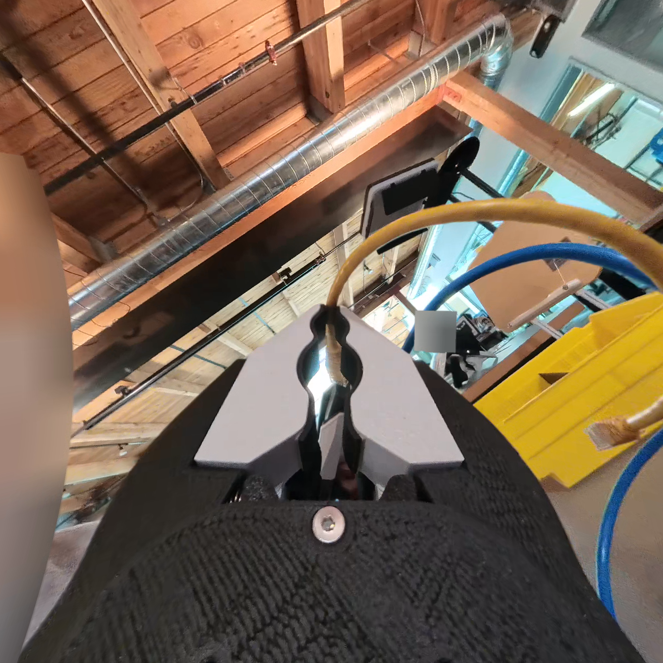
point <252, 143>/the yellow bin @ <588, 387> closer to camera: yellow bin @ <588, 387>
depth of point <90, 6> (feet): 4.8
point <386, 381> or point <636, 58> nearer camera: point <386, 381>
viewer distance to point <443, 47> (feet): 7.5
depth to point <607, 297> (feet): 10.0
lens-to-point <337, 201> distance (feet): 8.7
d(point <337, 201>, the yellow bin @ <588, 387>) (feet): 8.8
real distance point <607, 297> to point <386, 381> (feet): 14.0
